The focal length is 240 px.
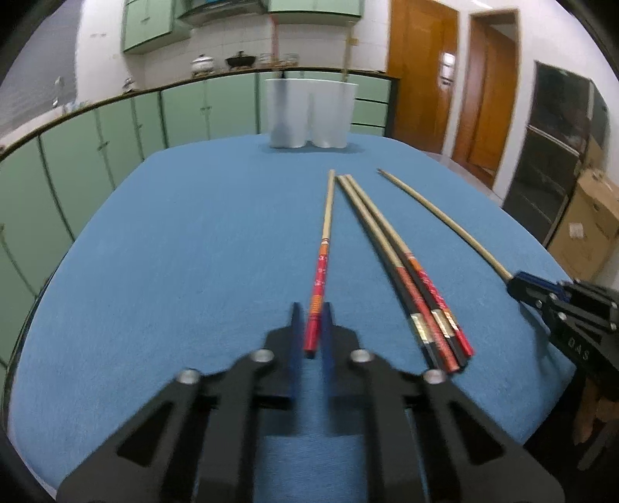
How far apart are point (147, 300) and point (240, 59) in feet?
7.545

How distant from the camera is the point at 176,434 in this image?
0.130 ft

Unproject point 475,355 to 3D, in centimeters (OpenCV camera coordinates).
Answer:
(9.6, 5.9, 10.5)

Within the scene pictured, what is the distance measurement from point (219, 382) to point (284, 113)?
375 millimetres

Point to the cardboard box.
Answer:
(587, 224)

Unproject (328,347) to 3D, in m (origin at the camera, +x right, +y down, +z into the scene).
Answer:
(0.007, 0.038, 0.090)

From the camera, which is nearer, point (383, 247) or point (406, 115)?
point (383, 247)

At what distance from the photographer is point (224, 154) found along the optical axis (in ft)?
1.137

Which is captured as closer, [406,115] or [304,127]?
[304,127]

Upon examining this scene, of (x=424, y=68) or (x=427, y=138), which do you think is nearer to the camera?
(x=424, y=68)

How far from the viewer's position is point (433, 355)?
0.103 m

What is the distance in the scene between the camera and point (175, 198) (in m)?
0.233

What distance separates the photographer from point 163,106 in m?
1.547

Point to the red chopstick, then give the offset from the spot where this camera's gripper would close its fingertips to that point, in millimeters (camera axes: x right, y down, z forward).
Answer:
(321, 267), offset (7, -26, 23)

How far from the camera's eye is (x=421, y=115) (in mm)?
2186

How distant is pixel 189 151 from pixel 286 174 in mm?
245

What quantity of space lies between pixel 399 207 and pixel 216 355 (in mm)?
210

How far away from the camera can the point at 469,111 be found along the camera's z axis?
1939mm

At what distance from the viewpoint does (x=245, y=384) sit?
0.063 metres
